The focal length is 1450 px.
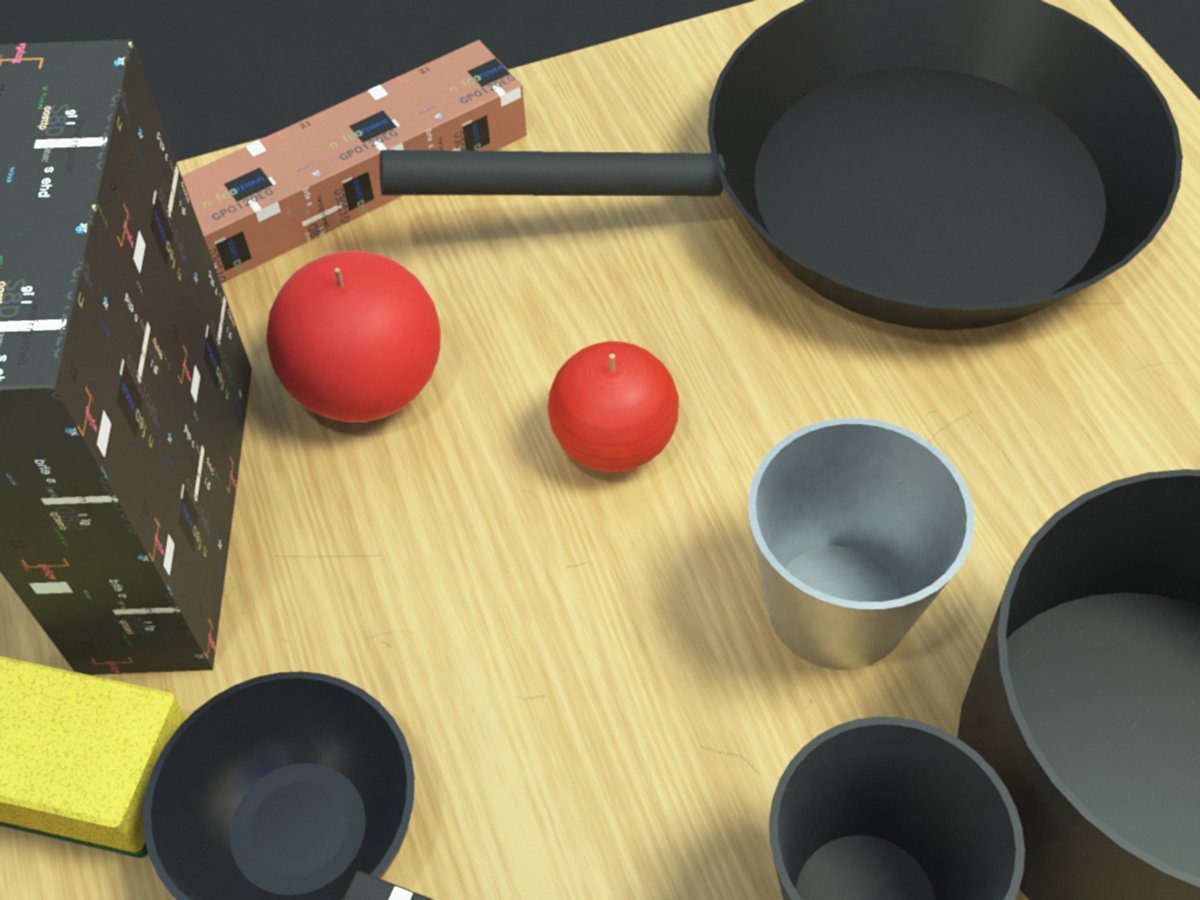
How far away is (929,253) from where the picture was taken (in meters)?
0.752

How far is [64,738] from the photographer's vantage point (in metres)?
0.574

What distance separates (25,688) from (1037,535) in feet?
1.328

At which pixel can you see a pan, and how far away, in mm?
[901,156], 791 mm

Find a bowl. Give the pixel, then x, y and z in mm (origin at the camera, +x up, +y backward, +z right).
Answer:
(279, 792), at (-141, -596, -132)

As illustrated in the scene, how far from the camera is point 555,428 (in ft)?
2.169

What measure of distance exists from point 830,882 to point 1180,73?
141.8 cm

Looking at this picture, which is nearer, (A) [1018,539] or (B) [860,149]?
(A) [1018,539]

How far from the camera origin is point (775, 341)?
72.7cm

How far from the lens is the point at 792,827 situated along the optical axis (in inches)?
21.16

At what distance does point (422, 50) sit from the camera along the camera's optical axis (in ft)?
5.764

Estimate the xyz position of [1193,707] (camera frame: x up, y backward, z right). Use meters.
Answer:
(-0.108, -0.608, 0.249)

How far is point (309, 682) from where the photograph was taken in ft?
1.923

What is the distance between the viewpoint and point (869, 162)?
0.789 meters

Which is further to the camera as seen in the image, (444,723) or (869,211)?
(869,211)

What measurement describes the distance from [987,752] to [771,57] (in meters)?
0.416

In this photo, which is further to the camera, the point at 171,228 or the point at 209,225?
the point at 209,225

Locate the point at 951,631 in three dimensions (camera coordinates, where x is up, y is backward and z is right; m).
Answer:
(-0.079, -0.635, 0.154)

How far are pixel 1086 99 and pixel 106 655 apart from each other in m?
0.577
